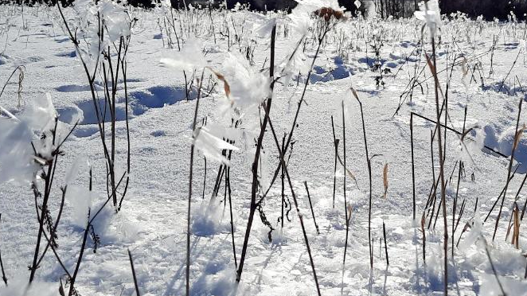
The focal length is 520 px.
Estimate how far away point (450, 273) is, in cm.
50.5
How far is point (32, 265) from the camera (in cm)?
46.5
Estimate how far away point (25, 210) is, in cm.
57.5
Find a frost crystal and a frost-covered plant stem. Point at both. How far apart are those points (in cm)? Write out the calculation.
Frost crystal: pixel (24, 141), depth: about 35.6 cm
Frost-covered plant stem: pixel (431, 17), depth: about 36.3 cm
Offset across the image: about 29.5 cm
Depth offset = 36.3 - 35.6 = 0.7 cm
Distance = sqrt(offset across the image^2 + depth offset^2) = sqrt(29.5^2 + 0.7^2) = 29.5 cm
